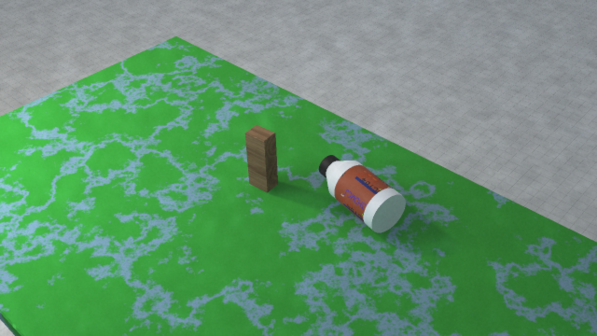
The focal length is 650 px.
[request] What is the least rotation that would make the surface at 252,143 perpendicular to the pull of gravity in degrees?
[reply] 90 degrees.
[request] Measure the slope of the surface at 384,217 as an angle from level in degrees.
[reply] 90 degrees.
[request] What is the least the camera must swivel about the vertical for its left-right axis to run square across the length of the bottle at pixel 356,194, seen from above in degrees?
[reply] 35 degrees.
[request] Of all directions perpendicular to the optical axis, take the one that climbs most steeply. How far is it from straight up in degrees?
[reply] 39 degrees.
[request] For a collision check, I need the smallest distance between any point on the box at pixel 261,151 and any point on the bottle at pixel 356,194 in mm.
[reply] 54 millimeters.
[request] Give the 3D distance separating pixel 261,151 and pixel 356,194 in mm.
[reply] 132 millimeters.
